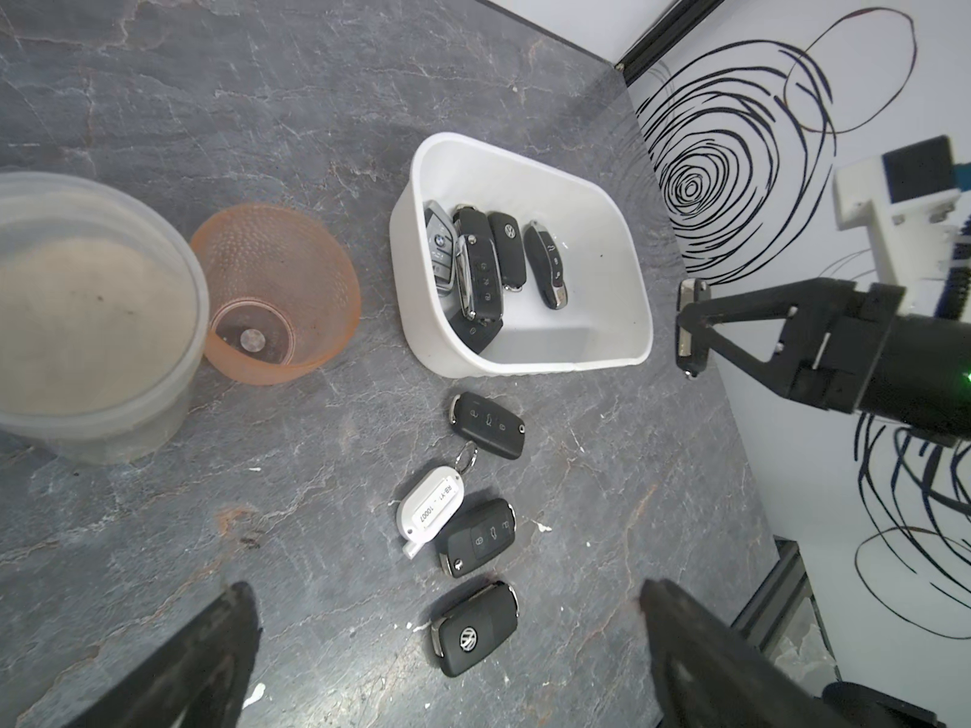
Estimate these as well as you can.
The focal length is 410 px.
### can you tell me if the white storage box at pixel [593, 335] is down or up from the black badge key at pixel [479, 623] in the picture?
up

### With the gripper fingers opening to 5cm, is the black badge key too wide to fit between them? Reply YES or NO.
NO

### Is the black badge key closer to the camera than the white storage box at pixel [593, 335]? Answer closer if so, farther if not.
closer

